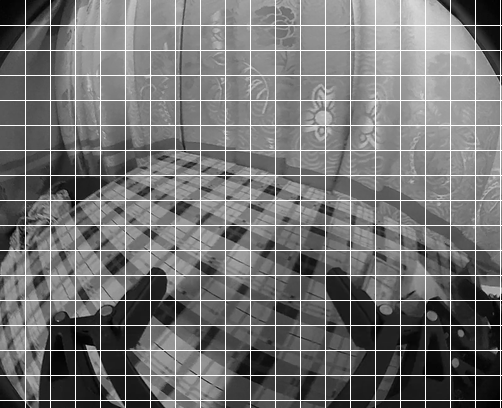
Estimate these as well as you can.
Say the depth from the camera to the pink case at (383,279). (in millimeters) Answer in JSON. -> {"estimate_mm": 144}
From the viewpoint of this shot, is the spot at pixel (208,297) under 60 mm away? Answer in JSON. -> {"estimate": false}
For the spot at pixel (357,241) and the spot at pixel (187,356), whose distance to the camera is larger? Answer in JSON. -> {"estimate": "spot at pixel (357,241)"}
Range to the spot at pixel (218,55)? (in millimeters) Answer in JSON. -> {"estimate_mm": 230}
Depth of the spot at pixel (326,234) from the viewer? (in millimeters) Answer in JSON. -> {"estimate_mm": 213}
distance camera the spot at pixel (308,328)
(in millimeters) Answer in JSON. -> {"estimate_mm": 128}
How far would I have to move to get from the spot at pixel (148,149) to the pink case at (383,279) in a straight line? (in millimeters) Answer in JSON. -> {"estimate_mm": 506}
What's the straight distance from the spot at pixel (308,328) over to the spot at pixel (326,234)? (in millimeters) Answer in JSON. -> {"estimate_mm": 119}
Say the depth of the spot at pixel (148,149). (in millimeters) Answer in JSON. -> {"estimate_mm": 405}
